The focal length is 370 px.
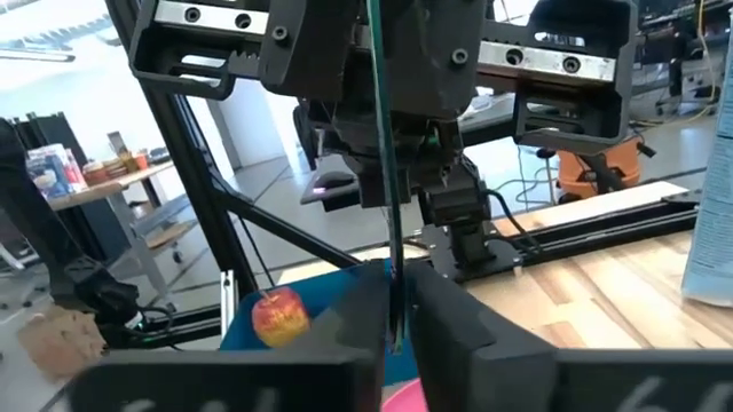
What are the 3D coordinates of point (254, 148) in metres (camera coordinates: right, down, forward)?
(-1.332, -0.739, 4.532)

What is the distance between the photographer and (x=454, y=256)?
0.575 meters

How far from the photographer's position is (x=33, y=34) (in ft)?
11.685

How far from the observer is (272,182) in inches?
167.65

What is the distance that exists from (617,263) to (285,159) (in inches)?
171.92

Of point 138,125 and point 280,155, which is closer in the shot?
point 138,125

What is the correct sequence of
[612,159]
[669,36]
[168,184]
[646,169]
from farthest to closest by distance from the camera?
1. [669,36]
2. [168,184]
3. [646,169]
4. [612,159]

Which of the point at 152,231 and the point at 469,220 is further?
the point at 152,231

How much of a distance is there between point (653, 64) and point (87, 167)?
5332mm

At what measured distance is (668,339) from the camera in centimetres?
36.8

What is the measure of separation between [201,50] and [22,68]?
479.5cm

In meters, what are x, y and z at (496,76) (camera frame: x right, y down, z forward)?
(0.053, -0.053, 0.149)

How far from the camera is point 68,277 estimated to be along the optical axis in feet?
1.793

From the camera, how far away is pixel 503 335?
62 mm

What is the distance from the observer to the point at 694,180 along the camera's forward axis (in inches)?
91.58

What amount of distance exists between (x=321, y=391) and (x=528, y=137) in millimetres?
140

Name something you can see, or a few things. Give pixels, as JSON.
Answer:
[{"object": "spoon", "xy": [385, 149]}]

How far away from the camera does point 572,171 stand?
8.090 ft
